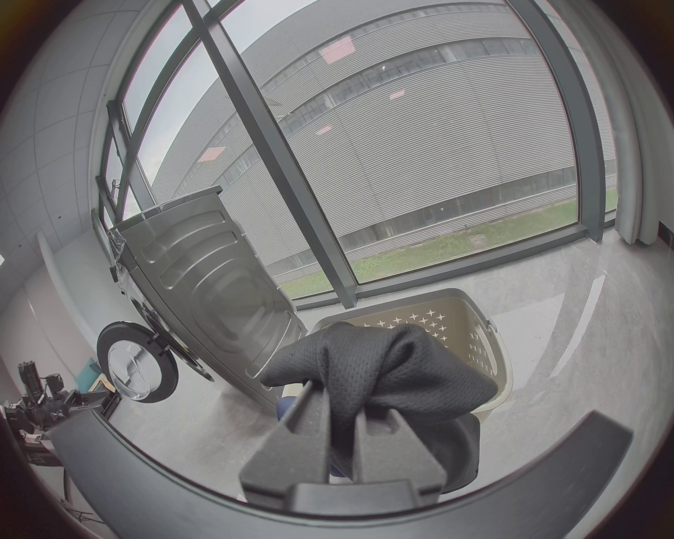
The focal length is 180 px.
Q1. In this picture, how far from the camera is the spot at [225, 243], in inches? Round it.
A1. about 22 in

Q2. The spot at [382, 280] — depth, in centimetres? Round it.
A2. about 102 cm

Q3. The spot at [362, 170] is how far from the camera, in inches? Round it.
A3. about 30 in

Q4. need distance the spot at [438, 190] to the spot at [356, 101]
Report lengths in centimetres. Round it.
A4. about 52 cm

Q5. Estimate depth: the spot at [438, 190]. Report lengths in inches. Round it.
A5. about 28 in

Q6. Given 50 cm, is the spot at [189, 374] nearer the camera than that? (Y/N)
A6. N

